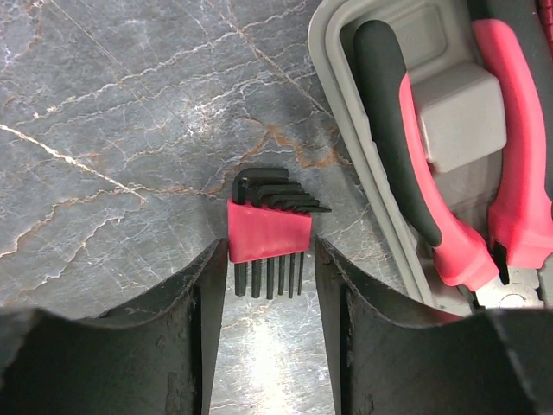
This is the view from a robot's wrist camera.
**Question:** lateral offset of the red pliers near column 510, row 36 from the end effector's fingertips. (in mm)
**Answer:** 70 millimetres right

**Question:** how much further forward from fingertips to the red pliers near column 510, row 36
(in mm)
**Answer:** 17 millimetres

